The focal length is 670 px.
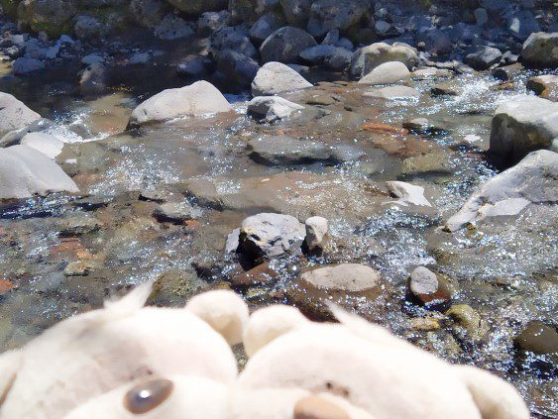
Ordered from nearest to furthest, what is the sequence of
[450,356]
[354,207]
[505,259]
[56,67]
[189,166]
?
[450,356]
[505,259]
[354,207]
[189,166]
[56,67]

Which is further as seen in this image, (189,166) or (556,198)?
(189,166)

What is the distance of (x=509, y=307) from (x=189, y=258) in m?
2.14

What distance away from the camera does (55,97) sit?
32.1 feet

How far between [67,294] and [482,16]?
890cm

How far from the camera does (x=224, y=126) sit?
310 inches

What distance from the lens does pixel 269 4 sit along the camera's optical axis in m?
11.8

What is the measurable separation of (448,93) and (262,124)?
243cm

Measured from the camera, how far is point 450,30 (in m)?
10.8

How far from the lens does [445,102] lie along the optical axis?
8.30 meters

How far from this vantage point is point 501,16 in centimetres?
1123

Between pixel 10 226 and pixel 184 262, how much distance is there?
1.64 meters

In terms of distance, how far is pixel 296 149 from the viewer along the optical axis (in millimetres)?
7012

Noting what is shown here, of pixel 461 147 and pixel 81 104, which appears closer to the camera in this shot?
pixel 461 147

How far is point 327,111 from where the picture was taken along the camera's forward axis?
8205mm

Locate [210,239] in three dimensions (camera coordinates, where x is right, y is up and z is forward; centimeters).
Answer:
(-52, -23, 510)

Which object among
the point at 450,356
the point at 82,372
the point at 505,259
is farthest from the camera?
the point at 505,259

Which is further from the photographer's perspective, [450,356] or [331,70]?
[331,70]

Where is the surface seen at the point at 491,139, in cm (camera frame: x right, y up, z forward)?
(204, 68, 675)

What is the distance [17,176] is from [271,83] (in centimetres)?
410

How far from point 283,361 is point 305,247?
3598mm

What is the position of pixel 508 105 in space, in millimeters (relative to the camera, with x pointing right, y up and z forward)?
(2192, 996, 6724)

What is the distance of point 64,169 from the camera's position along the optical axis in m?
6.70
